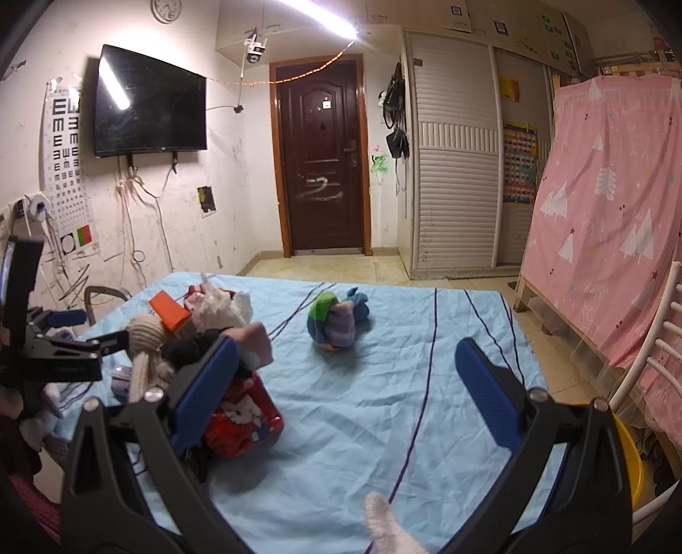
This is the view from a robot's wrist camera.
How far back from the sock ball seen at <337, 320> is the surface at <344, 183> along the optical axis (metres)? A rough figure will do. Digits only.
2.2
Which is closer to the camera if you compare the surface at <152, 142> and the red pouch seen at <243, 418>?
red pouch seen at <243, 418>
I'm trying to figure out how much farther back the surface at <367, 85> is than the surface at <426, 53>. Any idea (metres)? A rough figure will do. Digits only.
0.6
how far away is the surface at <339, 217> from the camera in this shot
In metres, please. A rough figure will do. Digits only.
2.6
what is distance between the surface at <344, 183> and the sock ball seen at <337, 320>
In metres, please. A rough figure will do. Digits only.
2.4
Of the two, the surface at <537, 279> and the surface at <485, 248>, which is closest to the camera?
surface at <537, 279>
